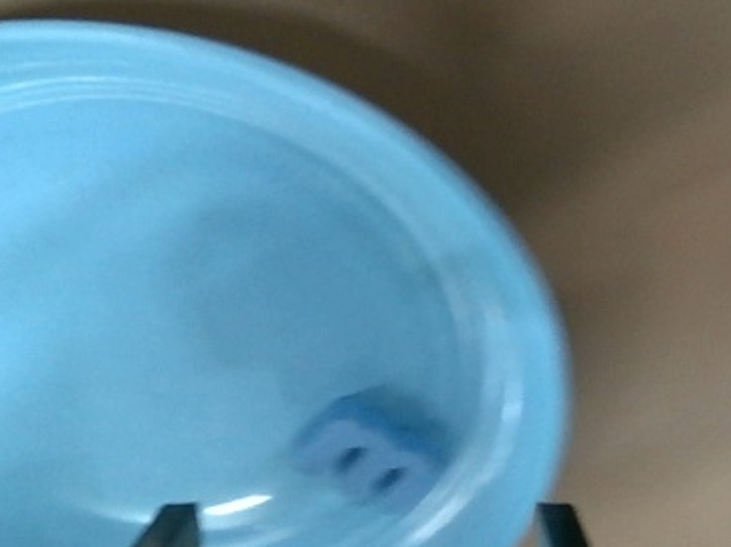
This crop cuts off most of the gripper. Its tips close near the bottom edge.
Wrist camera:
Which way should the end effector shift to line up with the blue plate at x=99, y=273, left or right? Hmm, left.
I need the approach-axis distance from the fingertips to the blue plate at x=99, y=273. Estimated 1.4 centimetres.
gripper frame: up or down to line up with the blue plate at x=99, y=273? The gripper should go up.
